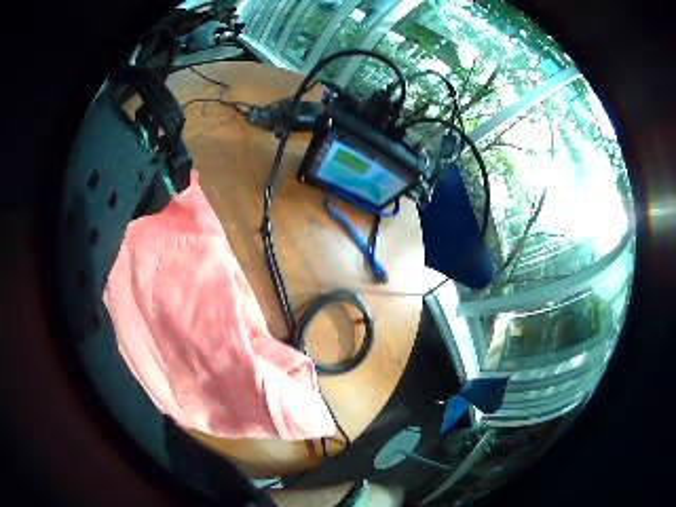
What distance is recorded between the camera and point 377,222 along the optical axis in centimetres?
24.5

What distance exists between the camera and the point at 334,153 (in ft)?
0.59

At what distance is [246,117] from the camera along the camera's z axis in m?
0.23

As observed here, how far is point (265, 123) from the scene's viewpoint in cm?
23.8

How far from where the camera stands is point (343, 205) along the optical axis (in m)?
0.23

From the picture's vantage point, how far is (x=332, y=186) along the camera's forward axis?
0.729 ft
